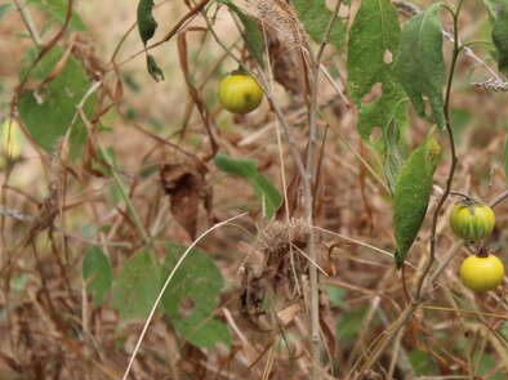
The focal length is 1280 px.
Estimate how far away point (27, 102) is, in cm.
103.1
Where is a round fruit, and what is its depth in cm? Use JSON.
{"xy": [472, 222], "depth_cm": 74.7}
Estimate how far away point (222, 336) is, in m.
1.004
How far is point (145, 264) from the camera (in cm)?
105.6
